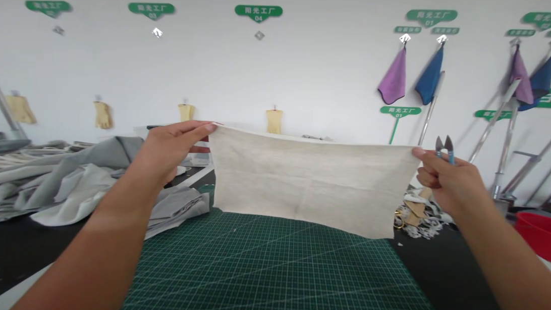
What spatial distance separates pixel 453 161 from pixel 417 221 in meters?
0.321

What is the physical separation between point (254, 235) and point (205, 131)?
0.362 meters

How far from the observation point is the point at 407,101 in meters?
1.089

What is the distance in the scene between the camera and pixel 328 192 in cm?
33.4

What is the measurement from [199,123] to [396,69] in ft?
4.711

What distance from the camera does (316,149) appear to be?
29.1 centimetres

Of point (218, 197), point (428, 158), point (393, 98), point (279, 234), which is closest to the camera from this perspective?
point (428, 158)

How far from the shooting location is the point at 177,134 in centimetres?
26.6

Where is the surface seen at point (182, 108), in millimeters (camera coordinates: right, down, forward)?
(-800, -539, 1390)

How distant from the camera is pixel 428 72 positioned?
3.176ft

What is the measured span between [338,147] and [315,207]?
7.68 inches

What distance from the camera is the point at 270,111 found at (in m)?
1.303

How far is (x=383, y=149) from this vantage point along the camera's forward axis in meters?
0.277

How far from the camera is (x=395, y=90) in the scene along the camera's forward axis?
3.405 feet

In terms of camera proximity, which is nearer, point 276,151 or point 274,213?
point 276,151

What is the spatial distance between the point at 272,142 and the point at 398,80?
4.442 ft

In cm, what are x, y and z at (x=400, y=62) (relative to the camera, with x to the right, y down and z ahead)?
(89.1, -87.9, 95.0)

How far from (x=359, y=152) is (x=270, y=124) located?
1143 millimetres

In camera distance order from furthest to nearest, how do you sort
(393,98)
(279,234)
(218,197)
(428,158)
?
1. (393,98)
2. (279,234)
3. (218,197)
4. (428,158)

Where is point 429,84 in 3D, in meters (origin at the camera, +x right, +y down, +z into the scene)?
(1.159, -0.706, 0.996)

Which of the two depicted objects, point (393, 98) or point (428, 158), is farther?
point (393, 98)

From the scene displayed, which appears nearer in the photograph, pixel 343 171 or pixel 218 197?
pixel 343 171

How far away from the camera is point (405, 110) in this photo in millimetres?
1150
